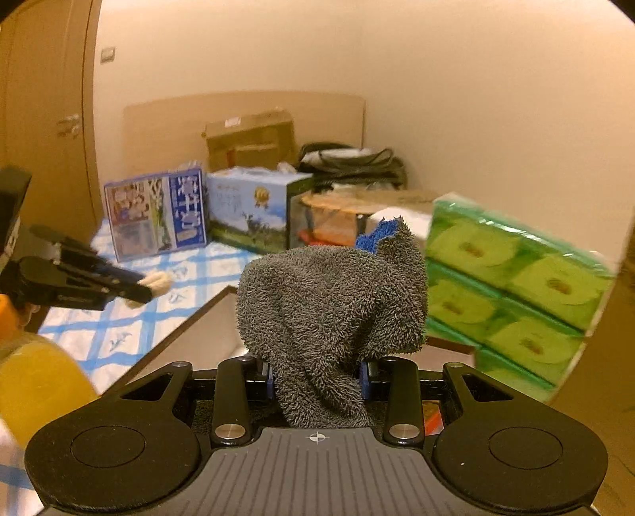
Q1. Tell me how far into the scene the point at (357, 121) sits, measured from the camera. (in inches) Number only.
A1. 62.2

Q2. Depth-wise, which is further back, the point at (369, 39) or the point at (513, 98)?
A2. point at (369, 39)

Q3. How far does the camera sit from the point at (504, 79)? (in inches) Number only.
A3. 27.3

